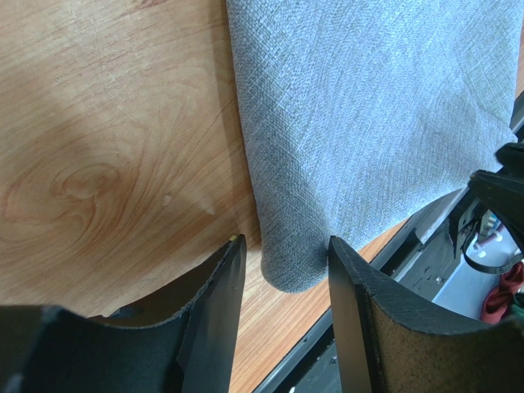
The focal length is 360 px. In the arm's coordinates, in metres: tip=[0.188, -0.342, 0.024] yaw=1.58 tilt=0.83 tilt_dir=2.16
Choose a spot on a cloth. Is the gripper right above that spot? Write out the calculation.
Cloth: pixel (376, 78)
Spot straight below the gripper: (286, 245)
Offset right in the image: about 0.061 m
Offset up in the image: about 0.061 m
Image right, in the arm's axes = (cos(yaw), sin(yaw)) = (cos(1.58), sin(1.58)) = (-0.009, 1.000)
Image up, in the arm's axes = (-sin(yaw), cos(yaw)) = (-1.000, -0.009)
Move = offset right * image right + offset up * image up = 0.061 * (-0.009, 1.000) + 0.061 * (-1.000, -0.009) = (-0.062, 0.060) m
New position = tip + move = (0.188, -0.342) + (-0.062, 0.060) = (0.126, -0.282) m
Distance to move = sqrt((-0.062)^2 + 0.060^2) = 0.086 m
Lined up (within 0.02 m)? 0.086 >= 0.02, so no
